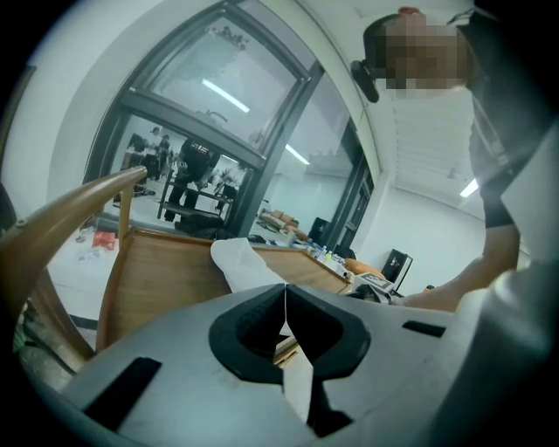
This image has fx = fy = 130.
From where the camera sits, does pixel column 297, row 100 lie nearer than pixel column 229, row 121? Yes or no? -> No
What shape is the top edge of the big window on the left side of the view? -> Curved, like an arch
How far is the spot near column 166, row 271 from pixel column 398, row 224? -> 13.3 ft
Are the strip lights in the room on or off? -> The strip lights are on.
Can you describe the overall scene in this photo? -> A gripper with black fingertips is in the foreground, facing a brown wooden surface with something white on it. A person in dark clothing, whose face is pixelated, leans in from the right. Behind them is a white-walled room with large dark-framed windows and bright strip lights.
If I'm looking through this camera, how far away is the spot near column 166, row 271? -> 0.6 ft
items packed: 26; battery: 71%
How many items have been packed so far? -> 26 items
